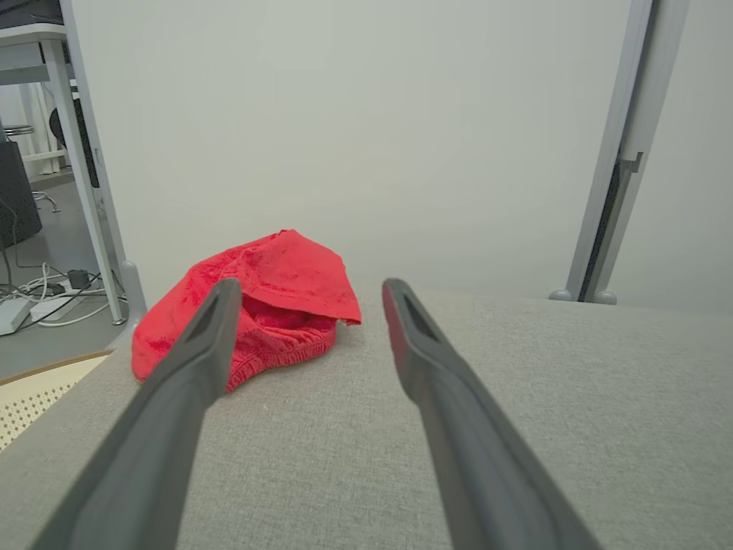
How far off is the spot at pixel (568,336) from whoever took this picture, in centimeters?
40 cm
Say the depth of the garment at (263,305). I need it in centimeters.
32 cm
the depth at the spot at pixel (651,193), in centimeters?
69 cm
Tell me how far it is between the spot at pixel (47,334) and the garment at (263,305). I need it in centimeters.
113 cm
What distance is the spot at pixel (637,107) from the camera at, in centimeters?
65 cm
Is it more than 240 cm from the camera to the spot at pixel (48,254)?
no
